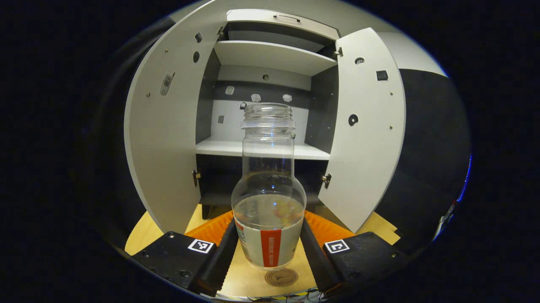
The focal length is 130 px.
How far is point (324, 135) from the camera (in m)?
0.52
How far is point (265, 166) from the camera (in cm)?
9.5
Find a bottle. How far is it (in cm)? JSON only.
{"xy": [268, 198], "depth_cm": 9.3}
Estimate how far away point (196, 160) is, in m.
0.40
